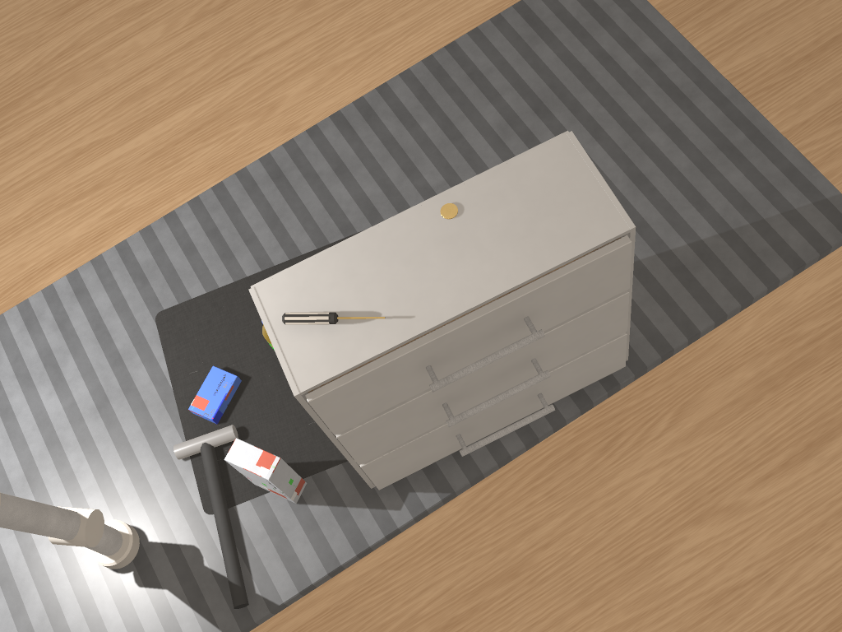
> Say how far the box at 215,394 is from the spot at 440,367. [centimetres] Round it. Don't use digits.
fifty-eight centimetres
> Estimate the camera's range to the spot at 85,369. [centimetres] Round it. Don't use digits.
one hundred eighty-seven centimetres
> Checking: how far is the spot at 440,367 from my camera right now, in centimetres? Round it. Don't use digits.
one hundred thirty-six centimetres
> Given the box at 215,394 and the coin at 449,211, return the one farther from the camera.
the box
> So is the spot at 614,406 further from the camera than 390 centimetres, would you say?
no
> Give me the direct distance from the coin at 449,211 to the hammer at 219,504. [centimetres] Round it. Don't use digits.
sixty-nine centimetres
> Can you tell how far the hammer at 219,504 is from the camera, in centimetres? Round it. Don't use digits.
one hundred sixty-nine centimetres
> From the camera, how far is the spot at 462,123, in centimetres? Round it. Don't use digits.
one hundred ninety-six centimetres
